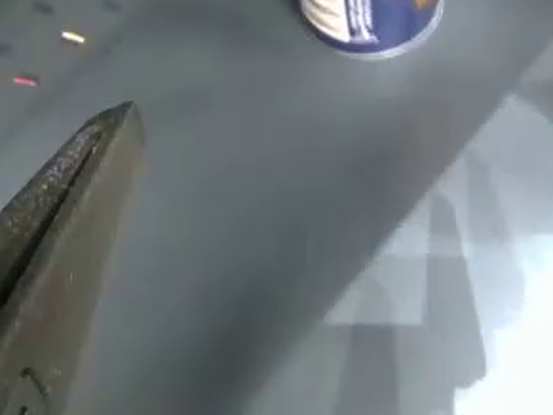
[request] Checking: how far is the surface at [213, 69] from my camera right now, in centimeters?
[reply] 27.8 cm
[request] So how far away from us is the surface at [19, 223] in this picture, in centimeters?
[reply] 9.5 cm
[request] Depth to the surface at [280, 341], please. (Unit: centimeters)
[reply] 23.0 cm
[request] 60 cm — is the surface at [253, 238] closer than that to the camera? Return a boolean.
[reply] True
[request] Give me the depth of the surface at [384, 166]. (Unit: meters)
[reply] 0.248 m
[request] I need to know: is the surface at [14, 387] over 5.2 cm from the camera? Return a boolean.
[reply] True
